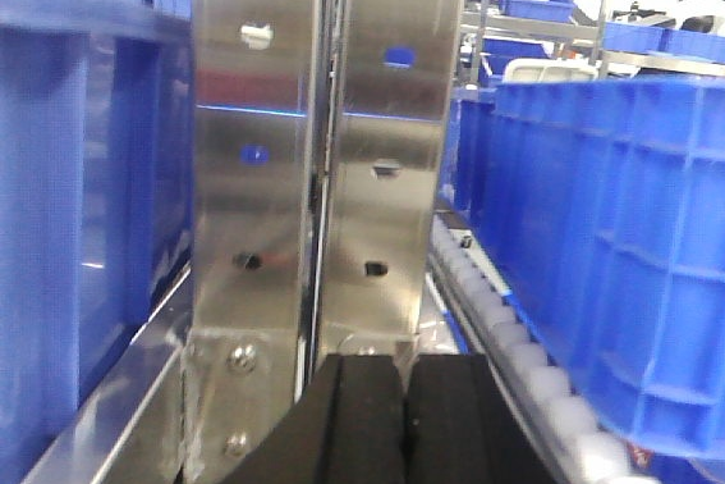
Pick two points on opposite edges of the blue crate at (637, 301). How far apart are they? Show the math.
Actual size: about 16.1 cm
Endpoints: (637, 78), (637, 443)
Size in the image = 443 - 78 = 365 px
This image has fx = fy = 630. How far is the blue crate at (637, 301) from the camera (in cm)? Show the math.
Distance = focal length * actual size / size in the image = 630 * 16.1 / 365 = 27.8 cm
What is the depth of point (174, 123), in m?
0.324
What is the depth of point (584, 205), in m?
0.354
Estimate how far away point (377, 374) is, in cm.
10.3
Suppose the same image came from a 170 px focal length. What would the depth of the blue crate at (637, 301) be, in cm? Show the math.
Distance = focal length * actual size / size in the image = 170 * 16.1 / 365 = 7.5 cm
